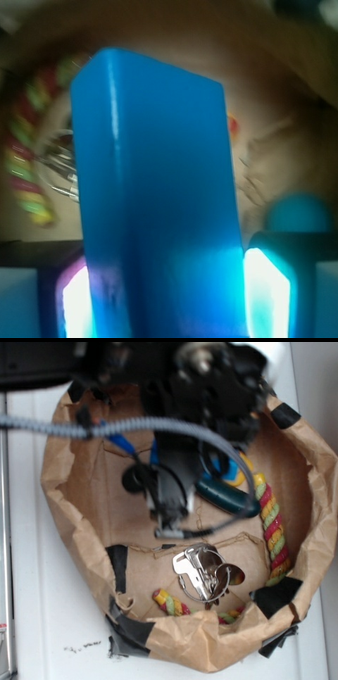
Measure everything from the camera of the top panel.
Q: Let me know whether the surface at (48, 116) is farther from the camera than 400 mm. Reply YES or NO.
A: NO.
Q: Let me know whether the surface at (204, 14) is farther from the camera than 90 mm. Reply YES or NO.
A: YES.
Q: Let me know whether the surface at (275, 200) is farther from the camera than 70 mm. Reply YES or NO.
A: YES.
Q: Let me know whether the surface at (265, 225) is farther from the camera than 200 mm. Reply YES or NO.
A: NO.
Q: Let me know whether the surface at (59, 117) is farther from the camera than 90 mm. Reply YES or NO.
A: YES.
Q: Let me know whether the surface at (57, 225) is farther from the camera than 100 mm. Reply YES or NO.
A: YES.
